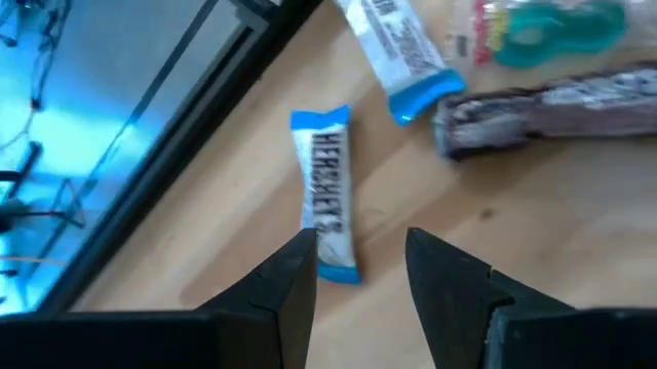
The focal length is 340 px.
How far to the side of the end effector does the dark brown bar seen at (554,108) lie?
(a) right 7.1 centimeters
(b) left 7.1 centimeters
Answer: a
From the wrist camera's point of view, how high or low is the dark brown bar seen at (554,108) relative to the gripper's aim?
(a) down 3.9 centimeters
(b) up 3.9 centimeters
Answer: b
Along the line the hand is pointing, how far ahead of the fingertips does the blue-and-white bar seen at (329,196) lie?
(a) 3.6 centimeters
(b) 6.3 centimeters
Answer: b
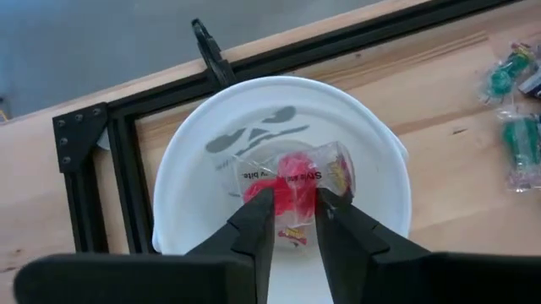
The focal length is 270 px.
How far to the side of the end effector does the white basket seen at (371,152) lie?
(a) right 5.4 centimeters
(b) left 5.4 centimeters
Answer: a
Along the line the hand is pointing, how far ahead of the fingertips does the white basket seen at (371,152) lie?
(a) 11.3 centimeters
(b) 7.0 centimeters
(c) 4.4 centimeters
Answer: b
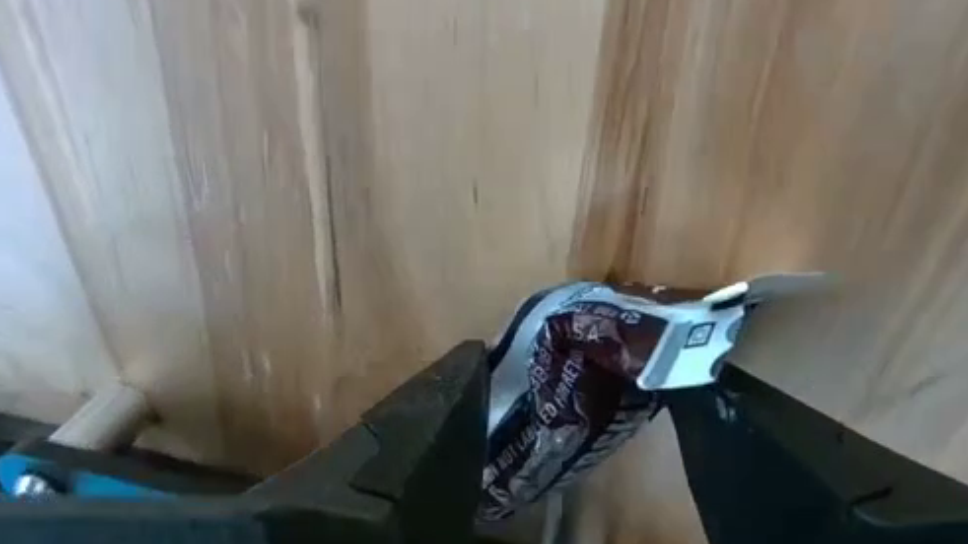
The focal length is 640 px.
How far to the side of the end effector does the dark brown candy bar seen at (570,387) lie?
Answer: Left 0.5 centimeters
